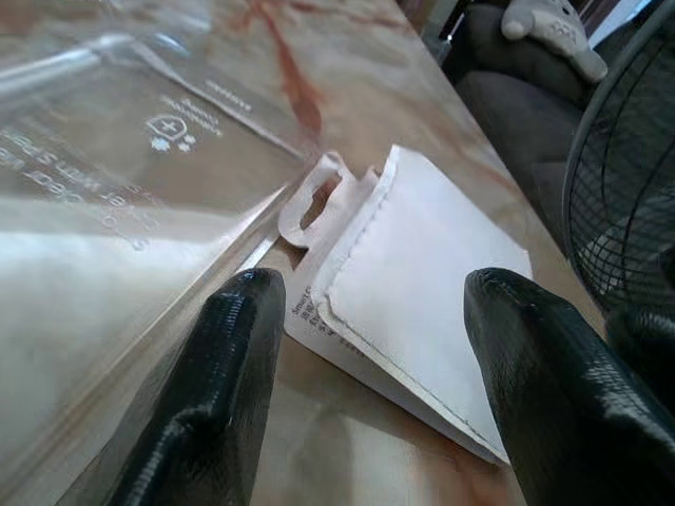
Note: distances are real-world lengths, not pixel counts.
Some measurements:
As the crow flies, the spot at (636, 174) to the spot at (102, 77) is 31.1 cm.
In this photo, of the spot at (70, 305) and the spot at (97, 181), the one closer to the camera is the spot at (70, 305).
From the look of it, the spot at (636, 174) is 27.6 cm from the camera.
